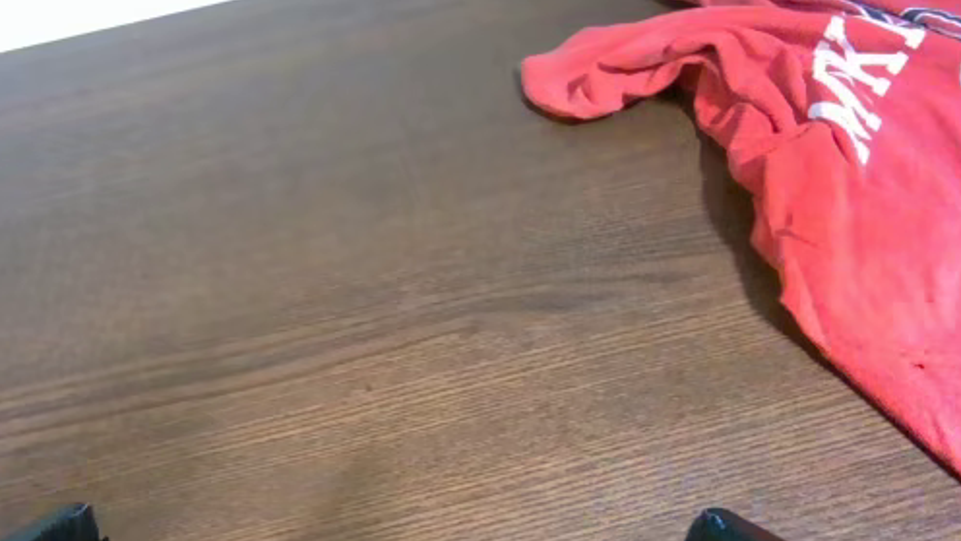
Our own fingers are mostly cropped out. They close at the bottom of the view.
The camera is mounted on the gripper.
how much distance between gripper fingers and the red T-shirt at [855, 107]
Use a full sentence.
The gap from the gripper tips to the red T-shirt at [855, 107] is around 0.330 m.
